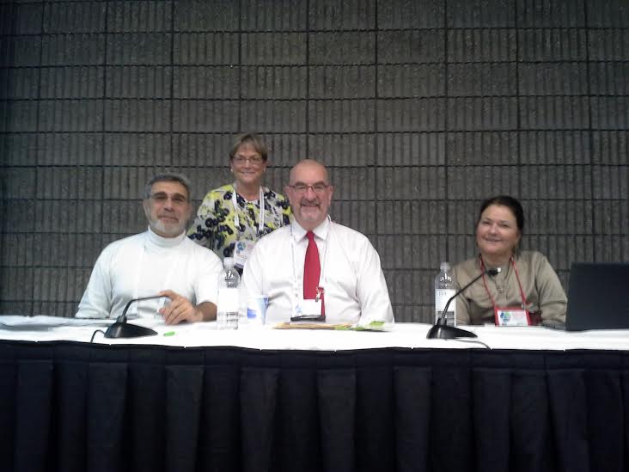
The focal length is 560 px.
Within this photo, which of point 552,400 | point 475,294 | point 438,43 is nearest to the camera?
point 552,400

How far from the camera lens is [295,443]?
152cm

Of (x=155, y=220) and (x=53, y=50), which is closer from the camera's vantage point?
(x=155, y=220)

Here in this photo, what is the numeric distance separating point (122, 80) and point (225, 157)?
1006 mm

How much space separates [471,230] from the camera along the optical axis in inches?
165

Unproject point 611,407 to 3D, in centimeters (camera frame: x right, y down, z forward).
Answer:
(79, 46, 150)

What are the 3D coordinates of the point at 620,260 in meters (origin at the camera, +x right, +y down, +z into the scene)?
(2.25, 0.18, 4.12)

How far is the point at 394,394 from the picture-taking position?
1.53 m

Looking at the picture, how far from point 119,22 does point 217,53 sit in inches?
32.0

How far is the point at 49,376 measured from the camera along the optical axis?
1.57 m

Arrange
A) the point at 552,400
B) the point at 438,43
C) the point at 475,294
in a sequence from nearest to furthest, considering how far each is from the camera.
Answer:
1. the point at 552,400
2. the point at 475,294
3. the point at 438,43

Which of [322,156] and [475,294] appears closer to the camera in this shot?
[475,294]

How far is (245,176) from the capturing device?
3371 millimetres

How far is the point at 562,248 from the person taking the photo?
4.16 meters

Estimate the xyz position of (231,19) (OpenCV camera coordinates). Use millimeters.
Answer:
(-640, -1672, 4336)

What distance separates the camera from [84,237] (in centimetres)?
432

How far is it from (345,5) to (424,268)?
2.10 meters

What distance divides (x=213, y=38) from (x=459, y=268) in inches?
107

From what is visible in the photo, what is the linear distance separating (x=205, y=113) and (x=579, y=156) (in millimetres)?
2830

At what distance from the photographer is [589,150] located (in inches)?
164

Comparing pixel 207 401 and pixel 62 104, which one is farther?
pixel 62 104

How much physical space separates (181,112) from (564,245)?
3059 millimetres

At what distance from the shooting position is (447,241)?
421 cm
